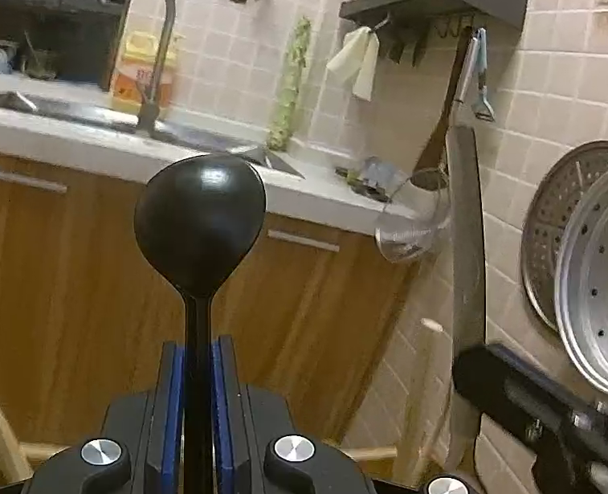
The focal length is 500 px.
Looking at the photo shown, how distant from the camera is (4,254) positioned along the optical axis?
765 mm

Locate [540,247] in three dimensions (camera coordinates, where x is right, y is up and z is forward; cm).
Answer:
(36.1, -0.3, 68.7)

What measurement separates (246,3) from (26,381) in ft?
3.712

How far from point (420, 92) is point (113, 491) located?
3.720ft

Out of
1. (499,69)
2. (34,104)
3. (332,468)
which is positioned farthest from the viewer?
(34,104)

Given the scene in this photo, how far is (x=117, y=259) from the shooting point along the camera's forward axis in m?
0.828

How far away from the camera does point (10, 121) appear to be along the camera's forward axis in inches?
28.04

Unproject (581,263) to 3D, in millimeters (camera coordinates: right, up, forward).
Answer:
(372, -23, 581)

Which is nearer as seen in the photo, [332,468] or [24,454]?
[332,468]

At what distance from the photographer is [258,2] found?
1279 millimetres

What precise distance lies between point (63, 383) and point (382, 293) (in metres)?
0.677

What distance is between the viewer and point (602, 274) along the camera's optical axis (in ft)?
1.867

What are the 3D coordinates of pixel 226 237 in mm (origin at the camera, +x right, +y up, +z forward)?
(-21, 3, 133)

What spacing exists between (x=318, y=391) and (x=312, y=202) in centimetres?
43.5

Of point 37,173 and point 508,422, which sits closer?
point 508,422

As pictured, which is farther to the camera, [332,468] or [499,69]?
[499,69]

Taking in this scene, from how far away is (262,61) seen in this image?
1.341m

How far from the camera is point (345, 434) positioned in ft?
3.702

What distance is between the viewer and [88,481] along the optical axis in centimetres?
6.9

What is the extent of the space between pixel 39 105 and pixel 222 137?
1.609 feet

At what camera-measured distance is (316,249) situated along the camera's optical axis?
930 mm

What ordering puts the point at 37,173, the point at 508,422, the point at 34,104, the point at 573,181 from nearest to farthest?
the point at 508,422 < the point at 573,181 < the point at 37,173 < the point at 34,104

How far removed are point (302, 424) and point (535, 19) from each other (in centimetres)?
96.6
